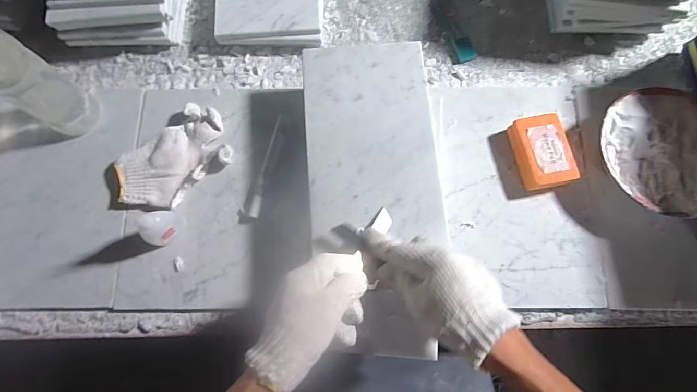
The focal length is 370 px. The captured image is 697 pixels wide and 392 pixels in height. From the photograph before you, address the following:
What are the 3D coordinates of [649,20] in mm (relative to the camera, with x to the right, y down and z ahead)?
(425, -248, 523)

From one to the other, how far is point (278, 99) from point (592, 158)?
1.415 feet

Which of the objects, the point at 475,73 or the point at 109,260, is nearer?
the point at 109,260

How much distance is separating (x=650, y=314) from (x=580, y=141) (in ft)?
0.770

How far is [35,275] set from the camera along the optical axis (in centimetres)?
47.2

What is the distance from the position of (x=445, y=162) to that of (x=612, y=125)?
206mm

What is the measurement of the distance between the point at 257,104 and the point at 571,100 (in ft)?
1.464

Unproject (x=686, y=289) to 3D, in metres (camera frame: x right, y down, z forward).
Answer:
(0.419, 0.116, 0.461)

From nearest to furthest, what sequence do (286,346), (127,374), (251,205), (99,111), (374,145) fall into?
(286,346) → (374,145) → (251,205) → (99,111) → (127,374)

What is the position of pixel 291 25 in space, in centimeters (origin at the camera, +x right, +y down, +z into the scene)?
(-8.2, -24.4, 53.1)

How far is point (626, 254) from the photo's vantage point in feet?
1.554

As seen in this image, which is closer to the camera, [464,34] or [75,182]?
[75,182]

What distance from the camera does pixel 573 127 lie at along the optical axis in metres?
0.517

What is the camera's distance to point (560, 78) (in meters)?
0.550

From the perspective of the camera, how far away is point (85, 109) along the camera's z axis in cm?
49.8

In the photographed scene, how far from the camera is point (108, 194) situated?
498mm

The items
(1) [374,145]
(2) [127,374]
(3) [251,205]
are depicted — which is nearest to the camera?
(1) [374,145]

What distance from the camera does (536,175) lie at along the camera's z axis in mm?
469

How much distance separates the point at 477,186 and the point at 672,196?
22.3cm

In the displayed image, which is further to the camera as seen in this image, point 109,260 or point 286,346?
point 109,260

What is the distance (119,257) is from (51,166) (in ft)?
0.542

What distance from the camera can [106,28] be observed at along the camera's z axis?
1.727ft

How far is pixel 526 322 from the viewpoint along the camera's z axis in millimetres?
464
